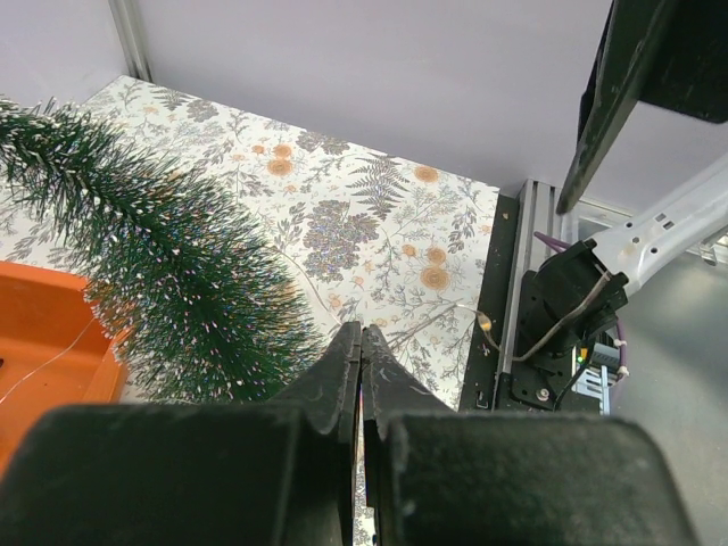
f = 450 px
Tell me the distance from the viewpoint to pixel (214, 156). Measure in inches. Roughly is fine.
About 27 in.
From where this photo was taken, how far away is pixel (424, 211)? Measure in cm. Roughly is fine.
I'd estimate 68 cm.
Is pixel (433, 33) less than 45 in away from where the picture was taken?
Yes.
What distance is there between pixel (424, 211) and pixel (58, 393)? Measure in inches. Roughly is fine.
That's roughly 20 in.
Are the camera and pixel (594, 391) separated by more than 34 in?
No.
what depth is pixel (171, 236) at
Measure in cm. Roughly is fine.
The camera is 18 cm from pixel (171, 236).
